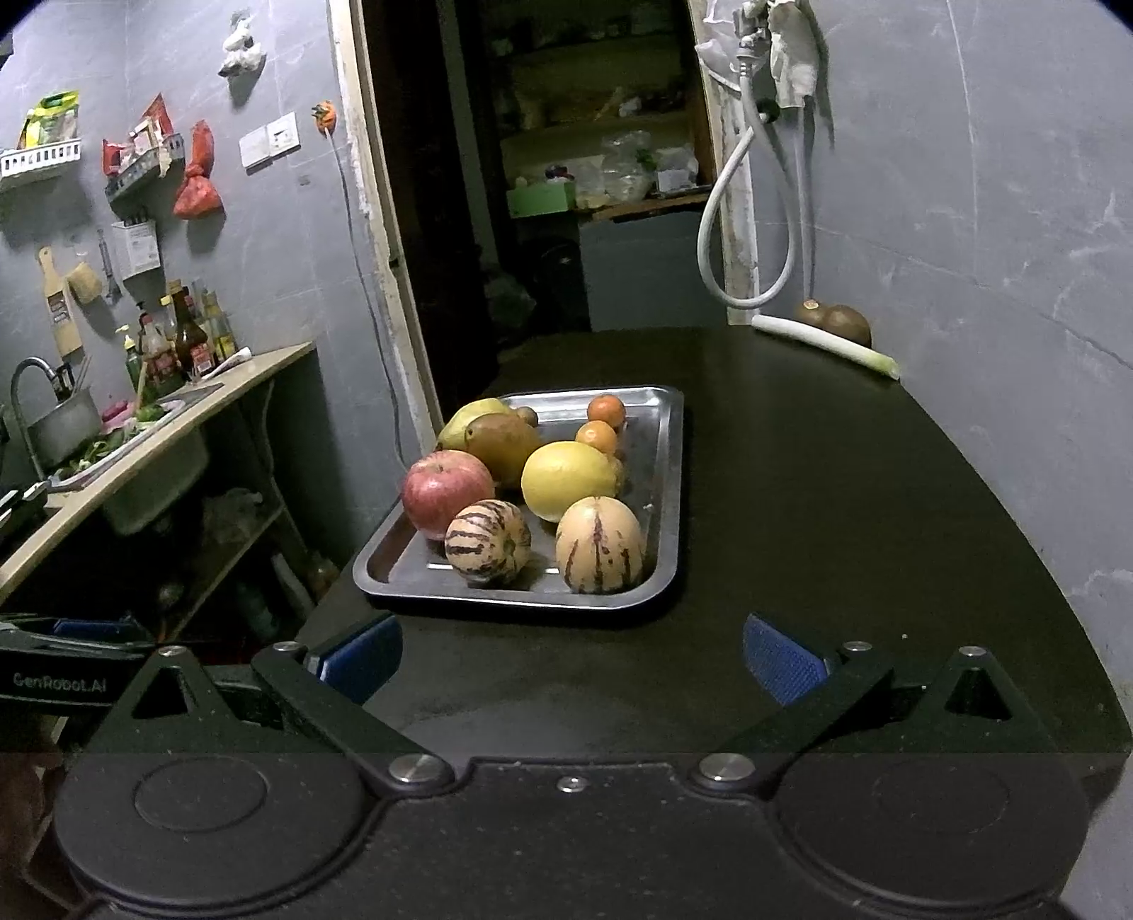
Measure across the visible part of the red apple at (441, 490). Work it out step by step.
Actual size ~ 6.1 cm
Endpoints: (409, 517), (479, 460)
Size in the image = sqrt((479 - 409)**2 + (517 - 460)**2) = 90 px
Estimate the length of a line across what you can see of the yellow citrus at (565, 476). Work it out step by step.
Actual size ~ 6.3 cm
Endpoints: (523, 496), (611, 456)
Size in the image = sqrt((611 - 523)**2 + (496 - 456)**2) = 97 px
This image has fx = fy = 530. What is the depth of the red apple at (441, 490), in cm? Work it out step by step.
Distance from the camera = focal length * actual size / size in the image = 530 * 6.1 / 90 = 35.9 cm
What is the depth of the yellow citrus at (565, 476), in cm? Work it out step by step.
Distance from the camera = focal length * actual size / size in the image = 530 * 6.3 / 97 = 34.4 cm
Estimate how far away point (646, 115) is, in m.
1.79
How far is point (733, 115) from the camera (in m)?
0.77
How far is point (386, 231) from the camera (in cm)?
99.7
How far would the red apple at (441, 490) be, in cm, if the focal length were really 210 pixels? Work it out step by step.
Distance from the camera = focal length * actual size / size in the image = 210 * 6.1 / 90 = 14.2 cm
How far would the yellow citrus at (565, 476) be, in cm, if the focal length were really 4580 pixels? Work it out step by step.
Distance from the camera = focal length * actual size / size in the image = 4580 * 6.3 / 97 = 297.5 cm
